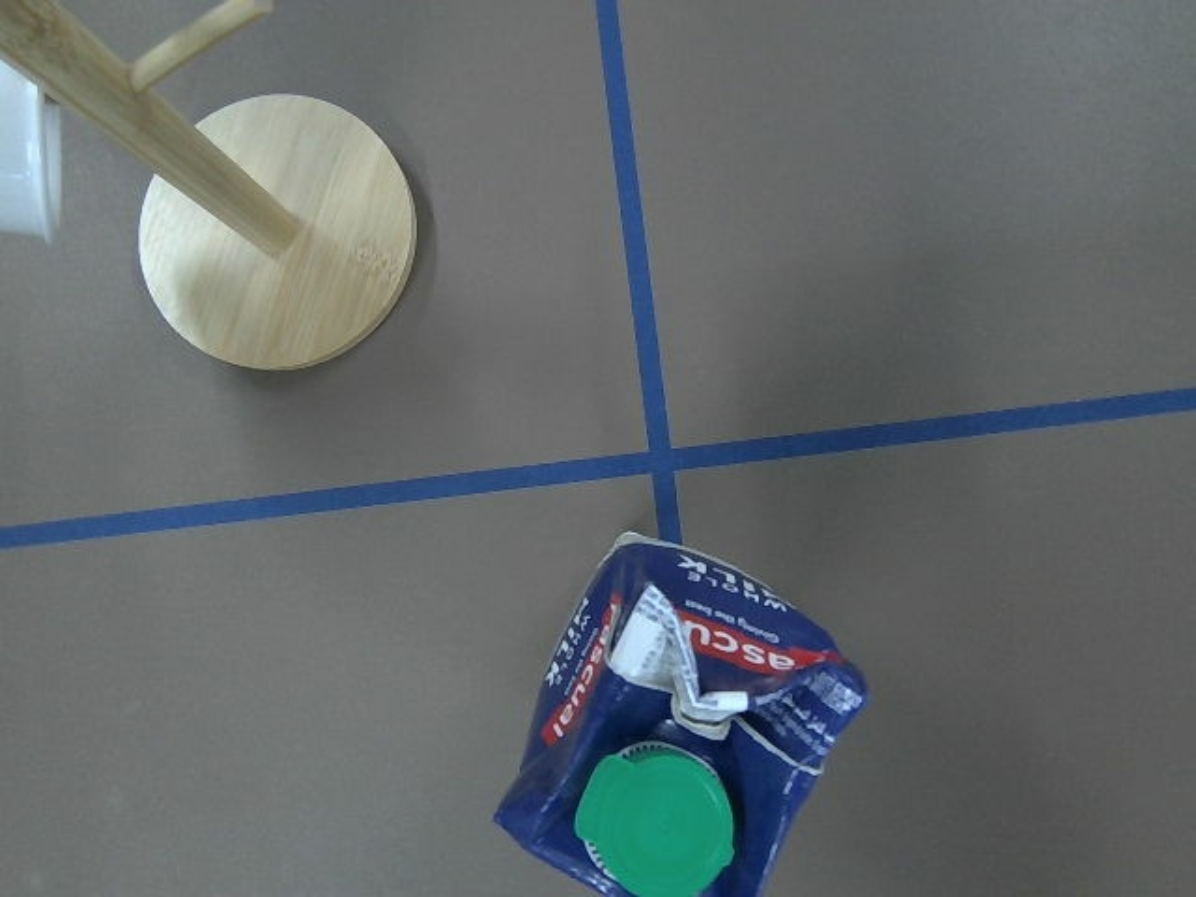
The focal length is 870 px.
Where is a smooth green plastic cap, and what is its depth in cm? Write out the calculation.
Position in the image: (654, 813)
Endpoints: (576, 824), (733, 824)
Apparent size = 733 − 576 = 157 px
Real size ≈ 3.5 cm
Distance = focal length × real size ÷ apparent size = 870 × 3.5 ÷ 157 = 19.4 cm
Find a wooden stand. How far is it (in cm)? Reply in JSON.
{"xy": [281, 210], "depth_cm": 37.8}
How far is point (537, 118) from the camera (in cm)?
40.7
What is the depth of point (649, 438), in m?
0.394
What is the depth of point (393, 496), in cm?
39.8
